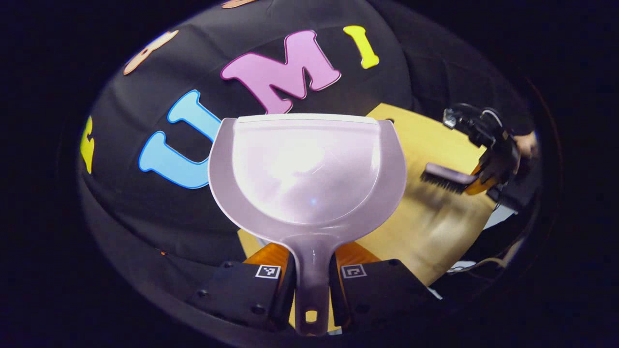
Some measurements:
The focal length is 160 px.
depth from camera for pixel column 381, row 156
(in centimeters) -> 15.5 cm
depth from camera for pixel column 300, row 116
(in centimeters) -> 14.7 cm
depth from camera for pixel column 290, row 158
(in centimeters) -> 15.3 cm
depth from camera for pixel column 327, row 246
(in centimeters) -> 10.5 cm
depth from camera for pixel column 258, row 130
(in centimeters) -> 15.0 cm
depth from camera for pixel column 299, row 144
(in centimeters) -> 15.3 cm
